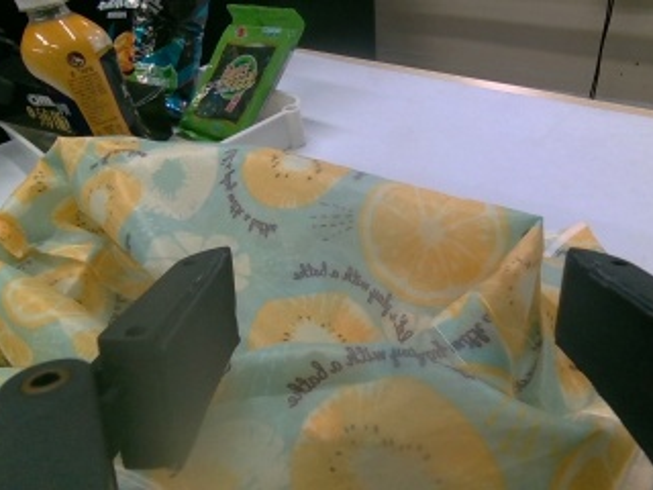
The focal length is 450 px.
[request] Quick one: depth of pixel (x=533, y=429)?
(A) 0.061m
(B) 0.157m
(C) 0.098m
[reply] (C) 0.098m
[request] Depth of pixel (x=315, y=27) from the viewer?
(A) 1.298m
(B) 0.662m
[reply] (A) 1.298m
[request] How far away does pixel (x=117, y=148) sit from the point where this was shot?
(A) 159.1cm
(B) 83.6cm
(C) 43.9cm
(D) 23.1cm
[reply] (D) 23.1cm
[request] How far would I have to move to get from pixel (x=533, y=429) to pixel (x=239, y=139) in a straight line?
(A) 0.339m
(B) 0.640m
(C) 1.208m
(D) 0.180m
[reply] (A) 0.339m
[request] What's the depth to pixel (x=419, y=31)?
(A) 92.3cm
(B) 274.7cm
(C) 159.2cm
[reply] (C) 159.2cm
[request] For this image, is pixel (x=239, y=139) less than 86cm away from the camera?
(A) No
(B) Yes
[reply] (B) Yes
